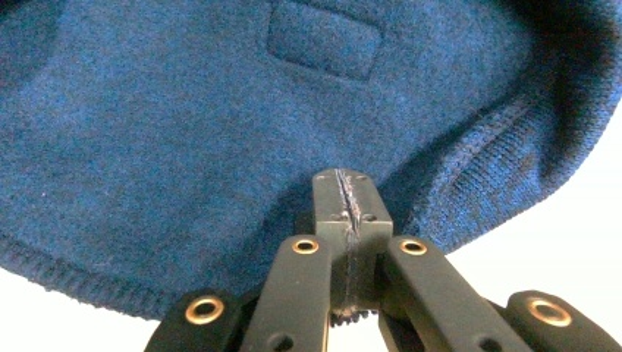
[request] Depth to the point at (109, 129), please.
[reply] Approximately 11.4 centimeters.
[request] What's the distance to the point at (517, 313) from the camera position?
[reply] Looks like 5.8 centimeters.
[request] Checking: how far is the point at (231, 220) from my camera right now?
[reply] I'd say 11.8 centimeters.
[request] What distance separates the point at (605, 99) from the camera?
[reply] Close to 11.5 centimeters.
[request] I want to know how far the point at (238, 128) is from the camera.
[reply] Around 12.1 centimeters.
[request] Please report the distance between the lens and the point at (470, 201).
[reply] About 11.7 centimeters.
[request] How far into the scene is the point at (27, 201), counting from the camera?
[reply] The point at (27, 201) sits about 10.4 centimeters away.
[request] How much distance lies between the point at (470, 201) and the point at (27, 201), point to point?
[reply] Close to 15.3 centimeters.
